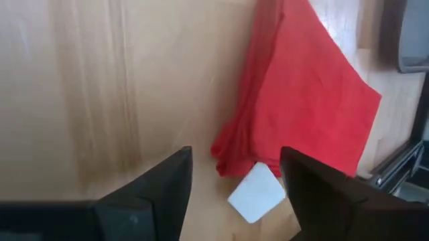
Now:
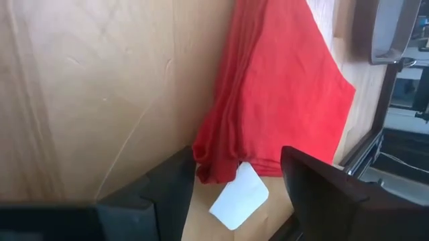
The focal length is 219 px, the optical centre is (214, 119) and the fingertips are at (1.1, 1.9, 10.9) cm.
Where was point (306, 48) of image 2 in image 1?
[322, 62]
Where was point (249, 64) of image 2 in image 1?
[262, 82]
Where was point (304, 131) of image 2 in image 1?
[324, 137]
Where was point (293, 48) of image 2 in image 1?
[308, 63]
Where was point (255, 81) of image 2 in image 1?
[268, 96]
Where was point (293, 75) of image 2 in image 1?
[309, 86]
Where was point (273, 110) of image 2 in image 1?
[288, 119]
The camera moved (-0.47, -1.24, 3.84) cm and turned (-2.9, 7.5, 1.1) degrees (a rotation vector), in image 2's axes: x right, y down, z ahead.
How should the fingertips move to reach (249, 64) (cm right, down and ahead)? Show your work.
In image 1: (262, 82)
Lens distortion: small
With the camera's turn undone = (262, 82) rotated by (2.9, -7.5, -1.1) degrees = (232, 71)
Disparity in x = 232 − 249 = -17 px
Pixels from centre = 232 − 214 = 18 px
Depth = (focal length × move right − pixels from centre × move ahead) ÷ disparity = (219 × (-0.47) − 18 × 3.84) ÷ (-17) = (-102.93 − 69.12) ÷ (-17) = -172.05 ÷ (-17) = 10.1 cm
Right of the camera = (x − centre x) × depth ÷ focal length = (249 − 214) × 10.1 ÷ 219 = 1.6 cm
Down from the camera = (y − centre y) × depth ÷ focal length = (64 − 119) × 10.1 ÷ 219 = -2.5 cm
Offset = (right, down, depth) − fingertips = (1.6, -2.5, 10.1) − (1.1, 1.9, 10.9) = (0.5, -4.4, -0.8) cm
Is that point where the fingertips would close? no
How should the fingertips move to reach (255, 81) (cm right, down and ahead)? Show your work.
In image 1: (268, 96)
Lens distortion: small
With the camera's turn undone = (268, 96) rotated by (2.9, -7.5, -1.1) degrees = (238, 85)
Disparity in x = 238 − 255 = -17 px
Pixels from centre = 238 − 214 = 24 px
Depth = (focal length × move right − pixels from centre × move ahead) ÷ disparity = (219 × (-0.47) − 24 × 3.84) ÷ (-17) = (-102.93 − 92.16) ÷ (-17) = -195.09 ÷ (-17) = 11.5 cm
Right of the camera = (x − centre x) × depth ÷ focal length = (255 − 214) × 11.5 ÷ 219 = 2.2 cm
Down from the camera = (y − centre y) × depth ÷ focal length = (81 − 119) × 11.5 ÷ 219 = -2.0 cm
Offset = (right, down, depth) − fingertips = (2.2, -2.0, 11.5) − (1.1, 1.9, 10.9) = (1.1, -3.9, 0.6) cm
Is that point where the fingertips would close? no
